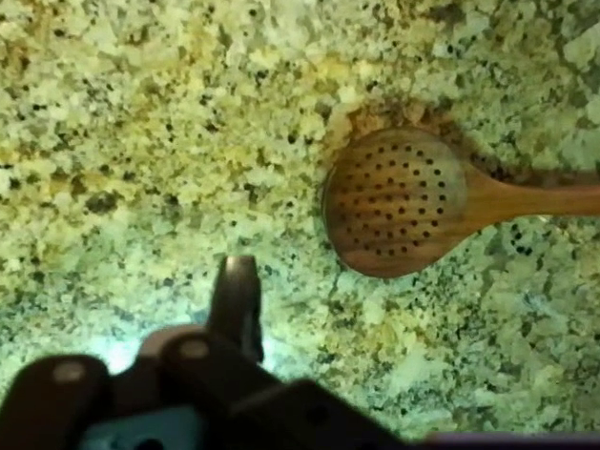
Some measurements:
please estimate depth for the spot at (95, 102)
33.9 cm
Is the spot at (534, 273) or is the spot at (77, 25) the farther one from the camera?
the spot at (534, 273)
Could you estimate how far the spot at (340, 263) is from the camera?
38.7 cm
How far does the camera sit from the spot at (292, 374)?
40.3 cm
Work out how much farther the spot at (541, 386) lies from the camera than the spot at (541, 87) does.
6.1 cm
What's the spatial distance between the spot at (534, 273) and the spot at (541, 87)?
11.0 cm
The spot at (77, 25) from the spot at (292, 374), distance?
21.7 cm
